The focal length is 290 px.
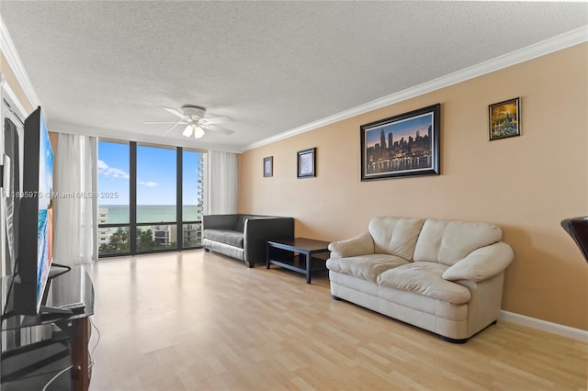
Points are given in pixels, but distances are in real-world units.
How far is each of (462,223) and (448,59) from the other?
1.60m

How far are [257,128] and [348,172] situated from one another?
6.52 feet

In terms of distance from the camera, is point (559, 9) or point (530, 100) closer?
point (559, 9)

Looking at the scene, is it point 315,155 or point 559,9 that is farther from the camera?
point 315,155

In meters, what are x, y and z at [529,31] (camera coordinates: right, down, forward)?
(1.88, -1.31, 2.35)

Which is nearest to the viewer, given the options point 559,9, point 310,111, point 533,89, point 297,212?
point 559,9

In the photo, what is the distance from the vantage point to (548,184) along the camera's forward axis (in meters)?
2.54

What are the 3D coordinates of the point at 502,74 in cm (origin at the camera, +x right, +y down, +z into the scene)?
(199, -116, 282)

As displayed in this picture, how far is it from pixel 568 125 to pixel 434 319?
1955 mm

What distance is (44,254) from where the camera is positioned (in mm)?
1612

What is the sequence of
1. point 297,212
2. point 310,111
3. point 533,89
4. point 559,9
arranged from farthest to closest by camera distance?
point 297,212
point 310,111
point 533,89
point 559,9

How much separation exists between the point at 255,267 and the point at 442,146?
3.32 meters

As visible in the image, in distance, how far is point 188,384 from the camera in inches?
69.2

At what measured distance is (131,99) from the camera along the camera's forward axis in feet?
12.4

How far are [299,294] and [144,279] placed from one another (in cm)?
223

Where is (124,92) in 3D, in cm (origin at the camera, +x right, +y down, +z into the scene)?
(-204, -124, 355)

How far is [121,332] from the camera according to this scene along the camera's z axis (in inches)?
96.0

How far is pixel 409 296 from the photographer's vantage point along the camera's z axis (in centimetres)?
254

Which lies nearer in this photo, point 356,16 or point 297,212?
point 356,16

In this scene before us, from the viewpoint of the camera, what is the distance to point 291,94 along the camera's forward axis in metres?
3.66

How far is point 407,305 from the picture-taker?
101 inches

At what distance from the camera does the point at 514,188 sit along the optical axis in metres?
2.73

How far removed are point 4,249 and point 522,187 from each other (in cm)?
458
